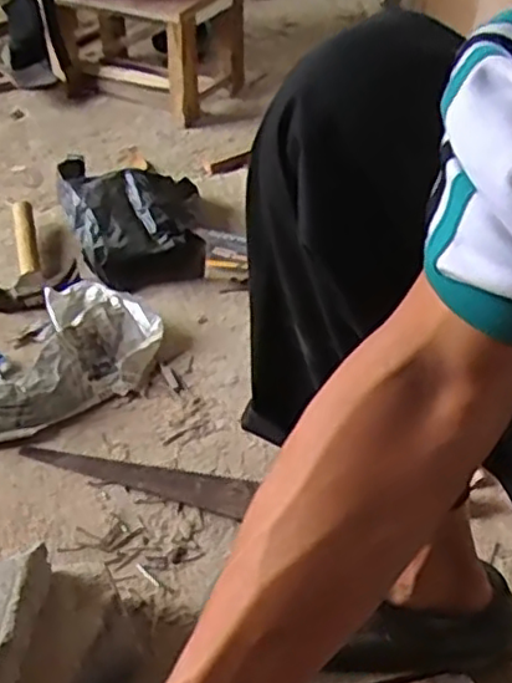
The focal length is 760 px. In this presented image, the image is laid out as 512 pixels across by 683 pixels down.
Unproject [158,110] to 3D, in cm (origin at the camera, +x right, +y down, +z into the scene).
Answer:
(-19.1, -44.9, 153.6)

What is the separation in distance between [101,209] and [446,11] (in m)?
0.859

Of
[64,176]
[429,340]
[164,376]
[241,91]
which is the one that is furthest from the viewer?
[241,91]

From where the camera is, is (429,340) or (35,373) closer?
(429,340)

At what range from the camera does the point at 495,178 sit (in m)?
0.271

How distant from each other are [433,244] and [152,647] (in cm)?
49.2

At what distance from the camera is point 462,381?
0.325 metres

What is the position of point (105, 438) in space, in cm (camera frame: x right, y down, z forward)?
(-17.5, 11.3, 87.5)

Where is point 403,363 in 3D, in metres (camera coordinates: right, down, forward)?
(0.065, 0.010, 0.337)

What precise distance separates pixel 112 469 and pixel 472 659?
1.384ft

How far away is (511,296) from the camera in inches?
11.47

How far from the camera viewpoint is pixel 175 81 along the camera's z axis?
4.819 ft

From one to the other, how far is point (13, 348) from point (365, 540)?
740 millimetres

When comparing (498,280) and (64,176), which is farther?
(64,176)

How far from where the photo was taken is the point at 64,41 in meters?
1.742

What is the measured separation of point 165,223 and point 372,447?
2.614 feet

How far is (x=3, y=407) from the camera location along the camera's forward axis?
0.868m

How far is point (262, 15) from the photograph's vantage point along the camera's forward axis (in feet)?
6.747

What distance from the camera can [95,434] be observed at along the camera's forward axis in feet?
2.882

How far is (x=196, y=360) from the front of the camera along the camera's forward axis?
0.963m

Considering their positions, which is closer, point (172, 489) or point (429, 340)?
point (429, 340)

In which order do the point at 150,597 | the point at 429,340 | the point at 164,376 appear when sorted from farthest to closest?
1. the point at 164,376
2. the point at 150,597
3. the point at 429,340

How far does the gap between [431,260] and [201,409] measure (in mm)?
618
